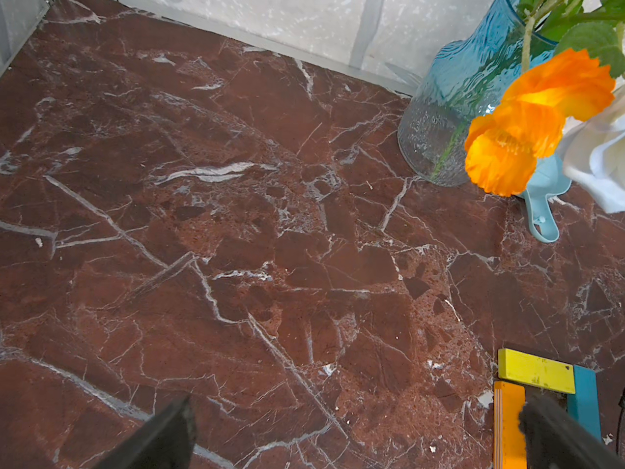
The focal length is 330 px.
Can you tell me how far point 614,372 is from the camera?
362 mm

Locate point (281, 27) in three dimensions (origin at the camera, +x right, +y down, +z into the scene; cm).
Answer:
(-4.0, -26.8, 46.2)

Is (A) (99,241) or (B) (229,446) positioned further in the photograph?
(A) (99,241)

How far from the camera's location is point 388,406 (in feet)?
1.042

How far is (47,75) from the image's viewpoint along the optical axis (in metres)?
0.388

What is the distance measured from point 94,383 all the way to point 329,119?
346 mm

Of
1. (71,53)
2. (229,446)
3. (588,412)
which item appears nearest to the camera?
(229,446)

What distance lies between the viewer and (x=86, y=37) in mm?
413

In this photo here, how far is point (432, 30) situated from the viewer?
0.417m

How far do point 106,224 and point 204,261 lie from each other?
3.71 inches

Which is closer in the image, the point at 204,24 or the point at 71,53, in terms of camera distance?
the point at 71,53

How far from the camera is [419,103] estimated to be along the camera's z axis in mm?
377

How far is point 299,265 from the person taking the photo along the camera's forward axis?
1.164 feet

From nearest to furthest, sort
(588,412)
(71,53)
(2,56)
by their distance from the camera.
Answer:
(588,412), (71,53), (2,56)

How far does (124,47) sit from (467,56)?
389mm

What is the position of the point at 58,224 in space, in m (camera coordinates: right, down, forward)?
(-0.227, -0.009, 0.337)

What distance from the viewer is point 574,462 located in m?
0.065

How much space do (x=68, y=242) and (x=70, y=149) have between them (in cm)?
9.3

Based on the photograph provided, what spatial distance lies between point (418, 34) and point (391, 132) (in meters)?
0.130

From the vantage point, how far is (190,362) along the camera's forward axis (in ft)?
1.022

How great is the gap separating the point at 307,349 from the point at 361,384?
0.062 m

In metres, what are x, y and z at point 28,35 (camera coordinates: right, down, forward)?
(-0.305, -0.204, 0.404)
